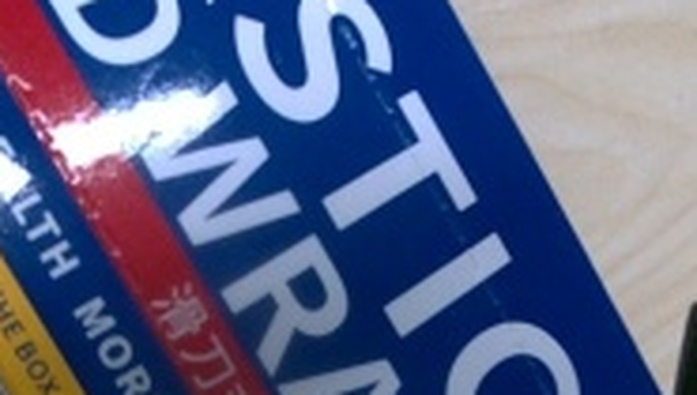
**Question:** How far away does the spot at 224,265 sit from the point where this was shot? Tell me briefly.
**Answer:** Close to 0.062 m.

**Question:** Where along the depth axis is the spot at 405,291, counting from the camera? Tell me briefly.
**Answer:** Close to 0.068 m.

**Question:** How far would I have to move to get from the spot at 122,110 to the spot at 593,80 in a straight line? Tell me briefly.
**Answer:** The distance is about 0.112 m.

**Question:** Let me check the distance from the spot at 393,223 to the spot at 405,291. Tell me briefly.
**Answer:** Around 0.006 m, point to point.

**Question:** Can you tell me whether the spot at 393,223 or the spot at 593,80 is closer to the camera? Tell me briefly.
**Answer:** The spot at 393,223 is nearer the lens.

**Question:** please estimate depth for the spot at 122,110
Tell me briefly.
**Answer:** Around 0.061 m.

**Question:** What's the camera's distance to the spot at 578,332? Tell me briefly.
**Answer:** Looks like 0.074 m.

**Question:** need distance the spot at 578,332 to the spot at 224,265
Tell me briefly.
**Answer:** I get 0.033 m.

